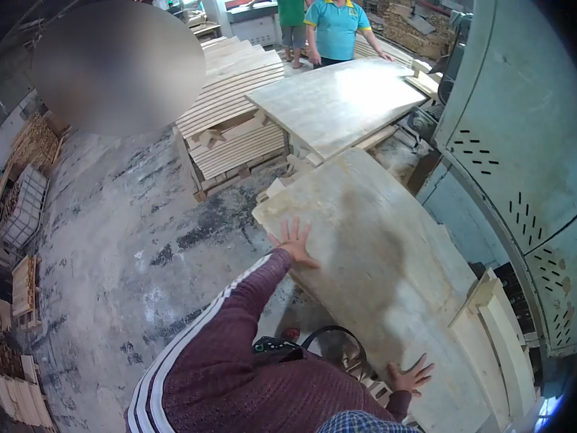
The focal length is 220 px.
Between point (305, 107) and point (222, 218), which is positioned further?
point (222, 218)

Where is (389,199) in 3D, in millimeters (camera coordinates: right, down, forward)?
(343, -56, 699)

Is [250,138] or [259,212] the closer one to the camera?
[259,212]

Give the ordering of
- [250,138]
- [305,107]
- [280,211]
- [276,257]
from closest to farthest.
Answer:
[276,257] → [280,211] → [305,107] → [250,138]

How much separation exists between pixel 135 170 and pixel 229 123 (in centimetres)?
138.2

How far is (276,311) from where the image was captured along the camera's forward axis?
1.26 m

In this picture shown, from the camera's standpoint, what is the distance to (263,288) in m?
0.38

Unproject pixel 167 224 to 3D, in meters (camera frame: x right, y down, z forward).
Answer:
(-0.968, 0.062, 1.605)

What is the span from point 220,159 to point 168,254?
2.658ft

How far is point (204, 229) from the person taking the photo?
157.2 centimetres

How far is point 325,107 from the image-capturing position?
89.5 cm

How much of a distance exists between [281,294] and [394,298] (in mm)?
877

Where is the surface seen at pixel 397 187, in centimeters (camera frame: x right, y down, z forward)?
(38.8, -10.2, 71.9)

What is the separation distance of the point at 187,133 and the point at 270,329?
1.28m

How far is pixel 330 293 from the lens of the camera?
1.862 ft

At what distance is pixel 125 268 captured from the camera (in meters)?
1.44

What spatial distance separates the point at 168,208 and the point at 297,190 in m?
1.39

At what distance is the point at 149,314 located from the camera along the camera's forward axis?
49.71 inches

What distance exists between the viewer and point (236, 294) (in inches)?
12.84

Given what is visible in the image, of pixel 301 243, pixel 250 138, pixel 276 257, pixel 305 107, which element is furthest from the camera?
pixel 250 138

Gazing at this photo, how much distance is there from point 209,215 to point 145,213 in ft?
2.09

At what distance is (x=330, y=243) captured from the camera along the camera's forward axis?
0.63m

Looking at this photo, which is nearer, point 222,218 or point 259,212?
point 259,212
